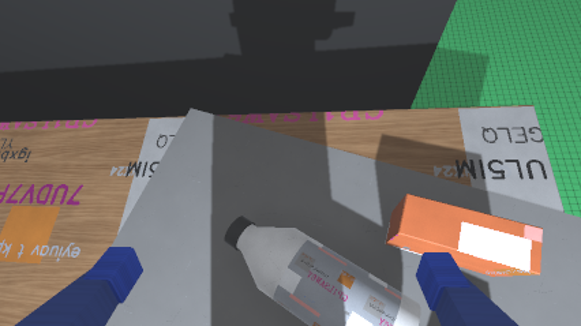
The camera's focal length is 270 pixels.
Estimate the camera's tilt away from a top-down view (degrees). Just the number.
26
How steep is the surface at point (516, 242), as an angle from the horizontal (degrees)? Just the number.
0
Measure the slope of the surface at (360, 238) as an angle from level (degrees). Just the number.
0
